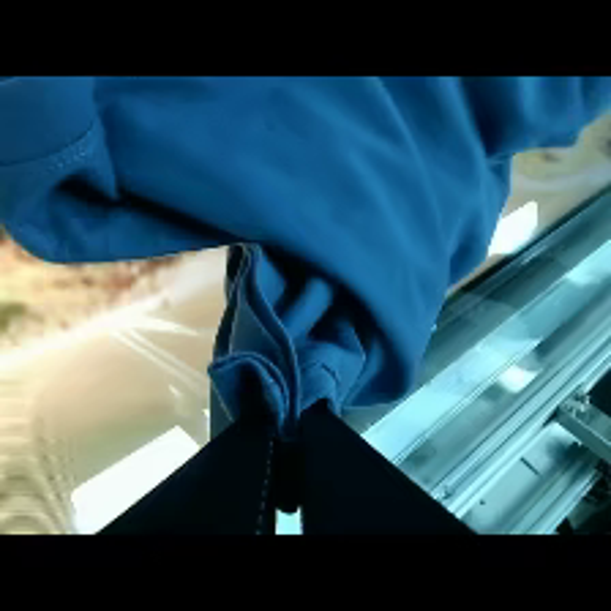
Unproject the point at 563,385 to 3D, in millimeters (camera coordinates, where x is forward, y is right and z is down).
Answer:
(534, 227, 57)

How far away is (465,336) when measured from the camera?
45.2 cm

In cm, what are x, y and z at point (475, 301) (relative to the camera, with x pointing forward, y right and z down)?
(47.4, 13.8, -1.1)

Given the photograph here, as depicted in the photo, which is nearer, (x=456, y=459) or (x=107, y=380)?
(x=107, y=380)

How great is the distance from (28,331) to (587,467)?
540 millimetres

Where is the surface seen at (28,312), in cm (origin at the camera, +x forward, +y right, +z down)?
(27.1, -10.6, -0.2)

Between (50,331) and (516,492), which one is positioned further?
(516,492)

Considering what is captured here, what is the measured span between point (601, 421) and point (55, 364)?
417 millimetres

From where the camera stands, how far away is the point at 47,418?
11.50 inches

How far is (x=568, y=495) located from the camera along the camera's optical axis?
1.963ft

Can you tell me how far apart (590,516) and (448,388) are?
1.017ft

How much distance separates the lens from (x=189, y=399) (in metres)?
0.340

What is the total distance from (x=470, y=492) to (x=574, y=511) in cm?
21.1

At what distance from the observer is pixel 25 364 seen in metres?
0.278

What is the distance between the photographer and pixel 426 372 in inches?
16.89

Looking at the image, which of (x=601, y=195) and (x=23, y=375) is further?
(x=601, y=195)

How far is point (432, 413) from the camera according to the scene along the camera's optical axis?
43.8 centimetres

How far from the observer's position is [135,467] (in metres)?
0.330

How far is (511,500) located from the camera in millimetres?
574

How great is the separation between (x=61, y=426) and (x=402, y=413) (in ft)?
0.696

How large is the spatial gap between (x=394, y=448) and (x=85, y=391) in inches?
8.24
